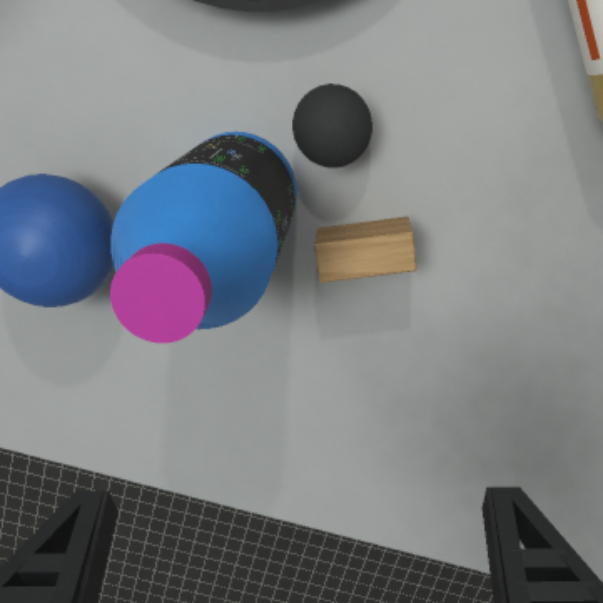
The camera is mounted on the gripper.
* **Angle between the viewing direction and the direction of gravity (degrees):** 19
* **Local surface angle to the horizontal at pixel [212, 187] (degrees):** 65
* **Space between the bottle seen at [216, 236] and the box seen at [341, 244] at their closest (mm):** 15
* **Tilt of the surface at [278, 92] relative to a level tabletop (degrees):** 0
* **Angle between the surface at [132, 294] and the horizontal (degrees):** 0
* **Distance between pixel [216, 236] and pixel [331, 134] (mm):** 121
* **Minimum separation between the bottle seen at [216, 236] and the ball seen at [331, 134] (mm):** 12
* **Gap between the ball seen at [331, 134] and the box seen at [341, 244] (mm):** 34
